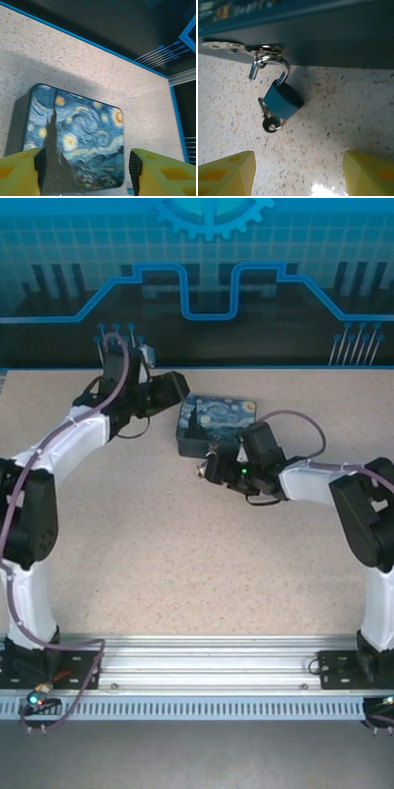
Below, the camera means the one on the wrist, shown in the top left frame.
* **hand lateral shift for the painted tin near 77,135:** Left: 1.4 cm
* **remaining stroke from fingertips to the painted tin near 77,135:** 10.1 cm
